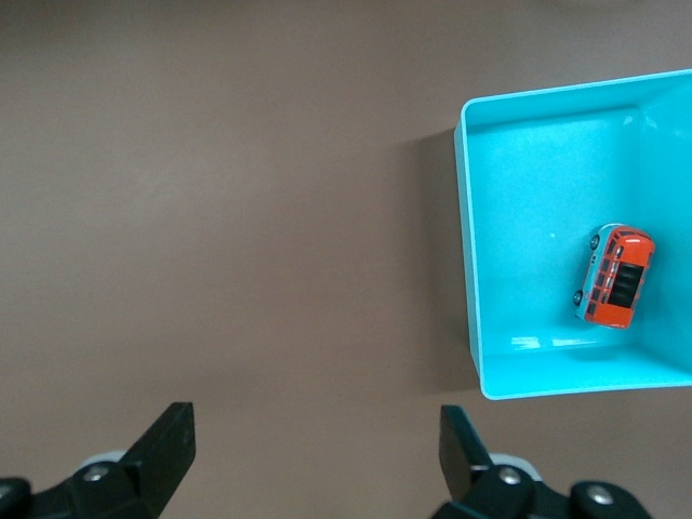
(1) Which is closest to the camera between the point at column 384, row 304 and the point at column 471, row 295? Reply in plain English.
Solution: The point at column 471, row 295 is closer to the camera.
(2) The point at column 480, row 146 is how far from the camera? I need it in millimetres. Roughly is fine. Reply in plain English.
Solution: The camera is 517 millimeters from the point at column 480, row 146.
(3) please estimate depth for the point at column 600, row 225
I need it in millimetres. Roughly is fine. Reply in plain English.
Solution: 519 millimeters or so.
(4) Given 300 millimeters, is the point at column 425, row 70 nearer the camera than that?
Solution: no
(5) What's the straight distance from the point at column 471, row 295 over to the point at column 480, row 146? I need it in millimetres. Roughly is fine. Reply in plain English.
Solution: Roughly 187 millimeters.
(6) What depth does the camera see the point at column 568, row 191 at? I need it in millimetres. Roughly is fine. Reply in plain English.
Solution: About 516 millimeters.
(7) Please determine how far apart the point at column 425, row 70 and the point at column 568, row 191 are. I need it in millimetres. Roughly is fine. Reply in plain English.
Solution: roughly 231 millimeters
